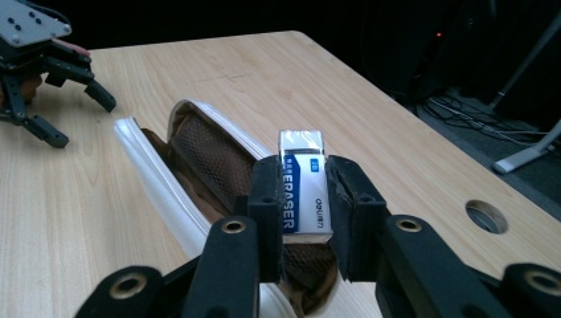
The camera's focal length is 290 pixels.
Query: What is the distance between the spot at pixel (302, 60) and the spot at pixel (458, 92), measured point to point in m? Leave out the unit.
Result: 1.90
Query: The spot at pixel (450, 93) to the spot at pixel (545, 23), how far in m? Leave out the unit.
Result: 0.58
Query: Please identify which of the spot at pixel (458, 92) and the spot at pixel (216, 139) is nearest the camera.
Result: spot at pixel (216, 139)
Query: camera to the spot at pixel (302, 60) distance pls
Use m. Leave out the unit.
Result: 0.57
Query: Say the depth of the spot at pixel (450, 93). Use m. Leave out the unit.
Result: 1.99
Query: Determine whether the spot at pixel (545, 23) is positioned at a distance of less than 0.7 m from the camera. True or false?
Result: false
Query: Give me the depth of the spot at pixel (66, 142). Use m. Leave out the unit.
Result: 0.32
